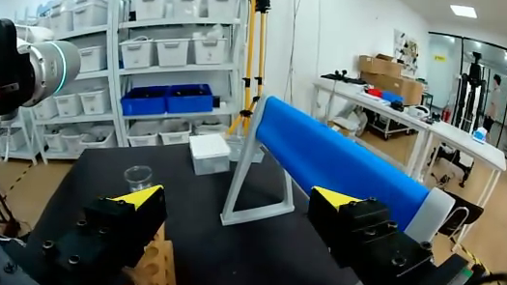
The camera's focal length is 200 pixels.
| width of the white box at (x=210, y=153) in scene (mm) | 107 |
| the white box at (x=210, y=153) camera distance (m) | 0.549 |
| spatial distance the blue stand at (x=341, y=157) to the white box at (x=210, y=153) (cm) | 42.9 |
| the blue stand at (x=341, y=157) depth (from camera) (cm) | 15.9 |
